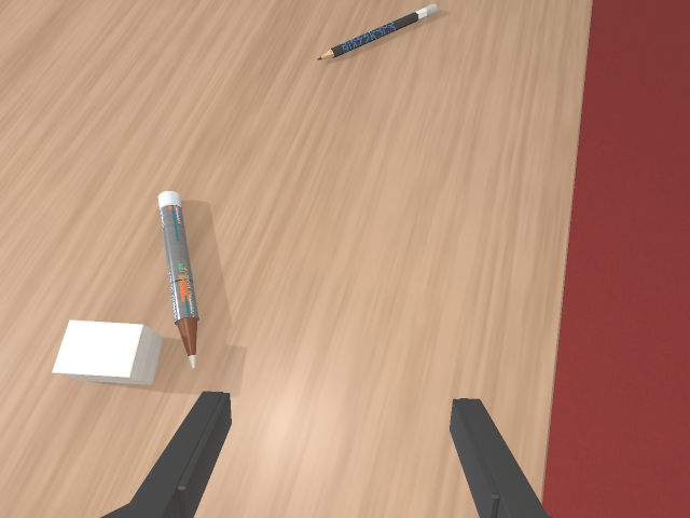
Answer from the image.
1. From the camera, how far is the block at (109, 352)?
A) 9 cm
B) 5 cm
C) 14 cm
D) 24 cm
D
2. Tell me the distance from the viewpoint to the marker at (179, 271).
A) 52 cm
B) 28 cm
B
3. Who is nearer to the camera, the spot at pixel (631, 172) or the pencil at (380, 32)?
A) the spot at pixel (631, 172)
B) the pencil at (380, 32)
B
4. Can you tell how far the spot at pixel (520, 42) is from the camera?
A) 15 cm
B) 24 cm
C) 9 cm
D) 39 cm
D
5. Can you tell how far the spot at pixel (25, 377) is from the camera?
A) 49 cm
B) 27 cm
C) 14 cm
B
